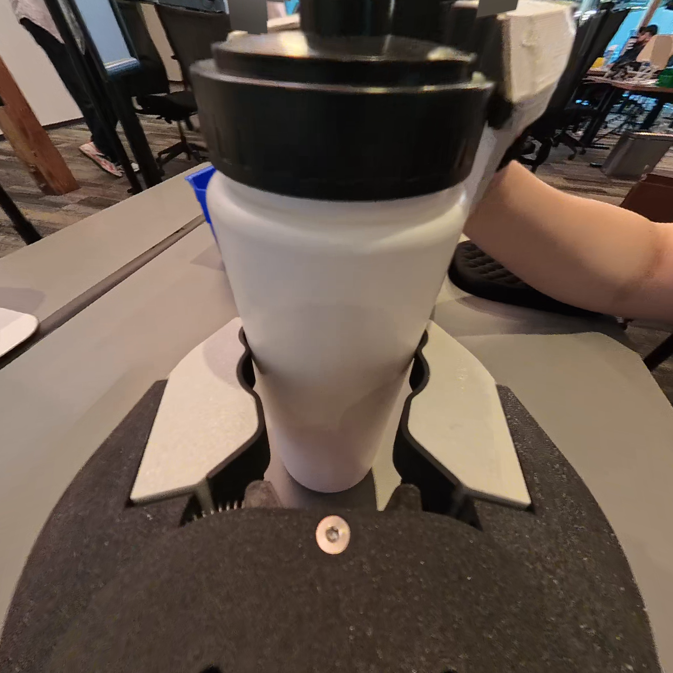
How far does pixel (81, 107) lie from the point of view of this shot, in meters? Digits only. 2.096
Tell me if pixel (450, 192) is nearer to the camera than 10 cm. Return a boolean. True
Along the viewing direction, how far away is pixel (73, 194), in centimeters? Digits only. 226.7
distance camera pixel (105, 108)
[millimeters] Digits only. 1457
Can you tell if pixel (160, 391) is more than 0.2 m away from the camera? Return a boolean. False
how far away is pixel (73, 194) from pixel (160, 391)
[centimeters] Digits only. 321.9
